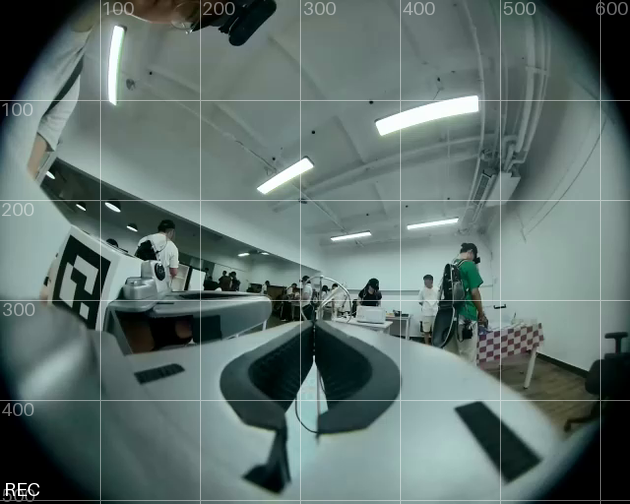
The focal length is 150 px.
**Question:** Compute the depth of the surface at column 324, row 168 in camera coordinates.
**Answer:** 9.5 ft

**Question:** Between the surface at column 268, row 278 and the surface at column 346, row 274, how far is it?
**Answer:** 8.9 ft

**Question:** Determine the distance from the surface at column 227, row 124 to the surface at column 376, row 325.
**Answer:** 13.9 ft

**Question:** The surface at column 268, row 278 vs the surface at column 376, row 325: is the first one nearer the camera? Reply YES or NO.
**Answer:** NO

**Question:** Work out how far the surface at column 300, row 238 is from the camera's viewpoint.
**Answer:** 15.7 ft

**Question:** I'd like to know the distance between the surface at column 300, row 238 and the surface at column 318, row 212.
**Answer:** 3.7 ft

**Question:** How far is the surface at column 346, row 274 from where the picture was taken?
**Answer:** 16.0 ft

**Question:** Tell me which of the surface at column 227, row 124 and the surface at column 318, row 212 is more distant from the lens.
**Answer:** the surface at column 318, row 212

